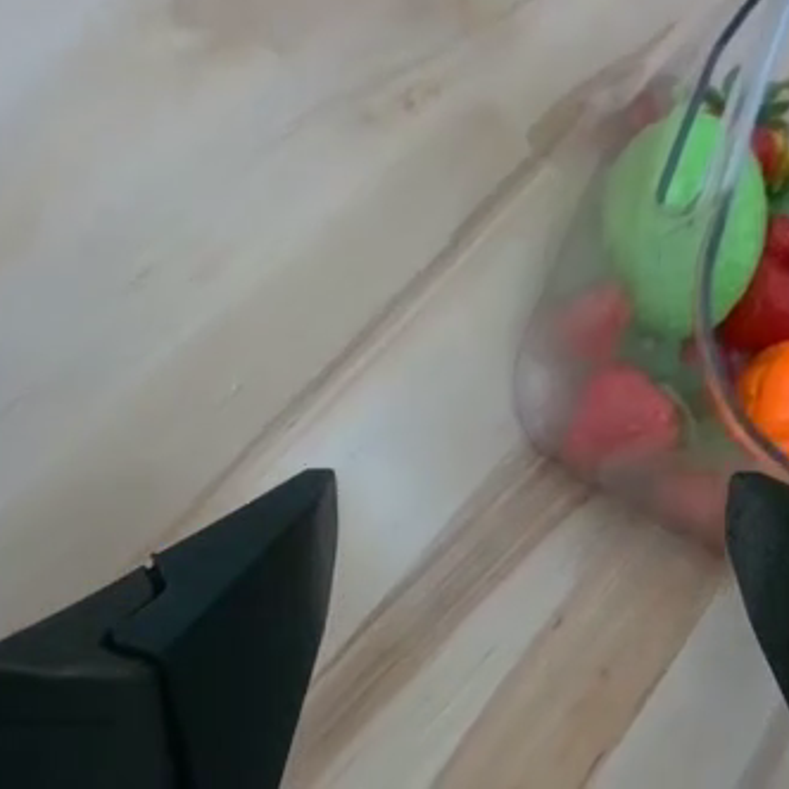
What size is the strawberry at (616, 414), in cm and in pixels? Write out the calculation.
Physical size ≈ 3.1 cm
Edges: (568, 428), (671, 399)
Size in the image = √((671 − 568)² + (428 − 399)²) = 107 px
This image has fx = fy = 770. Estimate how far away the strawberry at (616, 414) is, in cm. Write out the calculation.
Depth = focal length × physical size ÷ size in the image = 770 × 3.1 ÷ 107 = 22.3 cm
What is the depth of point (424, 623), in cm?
21.9
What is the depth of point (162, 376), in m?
0.204
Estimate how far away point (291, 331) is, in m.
0.218
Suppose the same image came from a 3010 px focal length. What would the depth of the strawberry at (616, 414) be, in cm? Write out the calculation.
Depth = focal length × physical size ÷ size in the image = 3010 × 3.1 ÷ 107 = 87.2 cm
